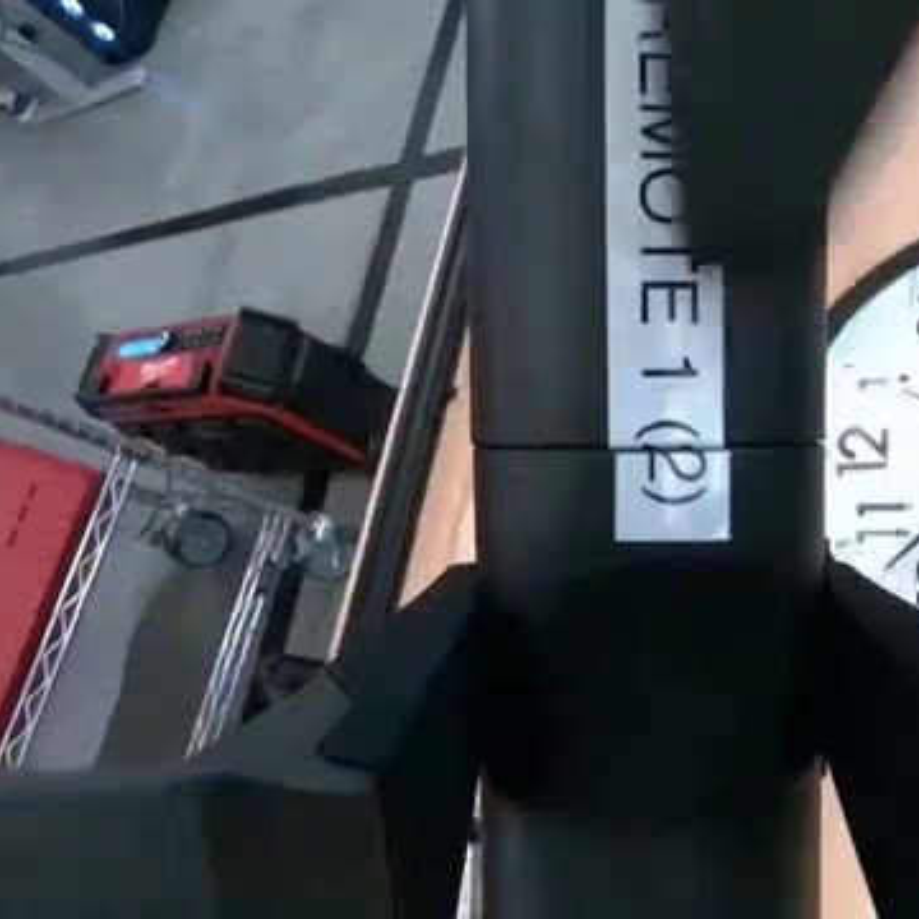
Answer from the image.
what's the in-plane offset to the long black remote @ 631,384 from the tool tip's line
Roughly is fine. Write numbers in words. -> left zero centimetres; up three centimetres
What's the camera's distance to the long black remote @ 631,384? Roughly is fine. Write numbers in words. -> nine centimetres
